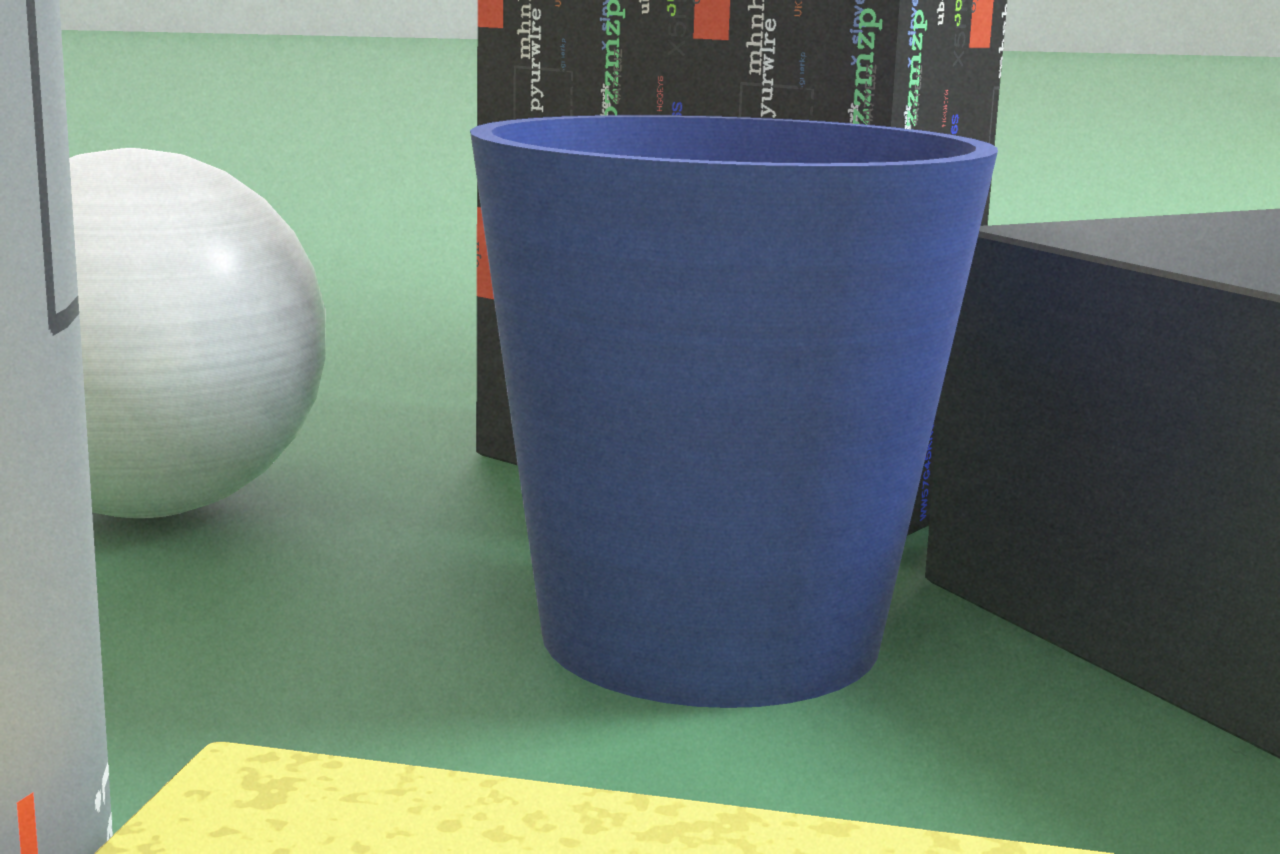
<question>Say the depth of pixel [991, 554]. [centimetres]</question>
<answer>26.0 cm</answer>
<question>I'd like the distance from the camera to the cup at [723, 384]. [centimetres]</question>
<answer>20.5 cm</answer>
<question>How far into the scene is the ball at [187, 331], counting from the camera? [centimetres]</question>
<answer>26.3 cm</answer>
